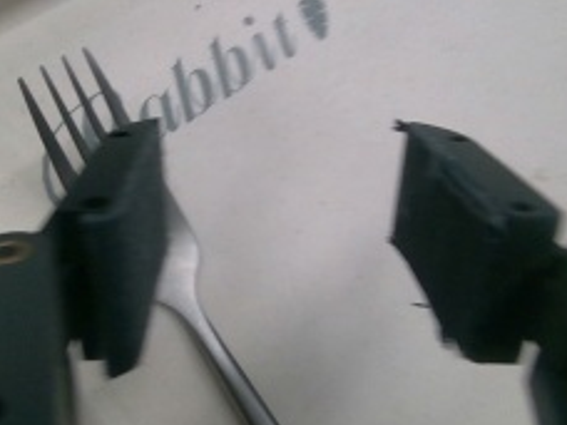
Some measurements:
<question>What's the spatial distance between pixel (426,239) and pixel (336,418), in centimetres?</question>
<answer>6.5 centimetres.</answer>
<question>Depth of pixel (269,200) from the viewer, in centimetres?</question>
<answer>15.1 centimetres.</answer>
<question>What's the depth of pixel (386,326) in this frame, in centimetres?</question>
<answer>15.2 centimetres.</answer>
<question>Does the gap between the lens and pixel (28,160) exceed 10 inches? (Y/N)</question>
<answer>N.</answer>
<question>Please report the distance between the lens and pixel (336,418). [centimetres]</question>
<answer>14.2 centimetres.</answer>
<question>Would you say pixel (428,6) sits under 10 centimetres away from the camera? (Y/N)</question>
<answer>N.</answer>
